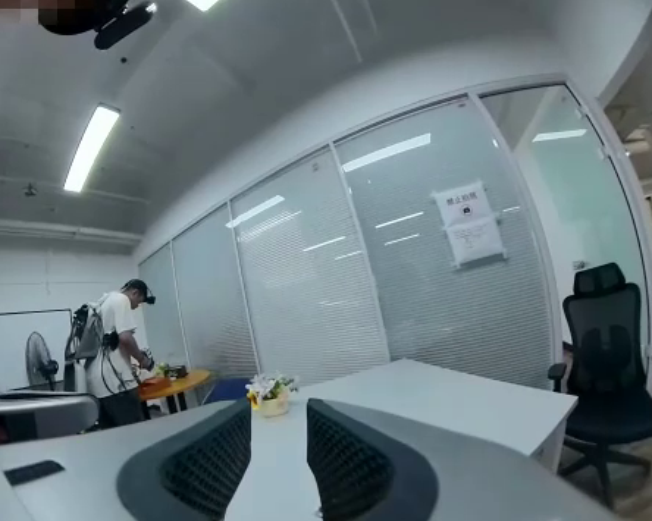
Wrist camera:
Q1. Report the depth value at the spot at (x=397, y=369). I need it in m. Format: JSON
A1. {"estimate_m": 1.210}

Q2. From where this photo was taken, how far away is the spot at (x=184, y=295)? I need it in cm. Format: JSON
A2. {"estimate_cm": 235.4}

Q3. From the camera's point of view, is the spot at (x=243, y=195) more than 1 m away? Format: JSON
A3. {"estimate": true}

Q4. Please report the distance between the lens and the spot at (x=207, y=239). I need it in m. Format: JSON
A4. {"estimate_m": 2.248}

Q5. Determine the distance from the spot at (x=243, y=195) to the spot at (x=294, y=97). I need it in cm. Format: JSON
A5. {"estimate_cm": 112.0}

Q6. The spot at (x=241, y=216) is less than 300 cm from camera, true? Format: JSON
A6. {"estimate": true}

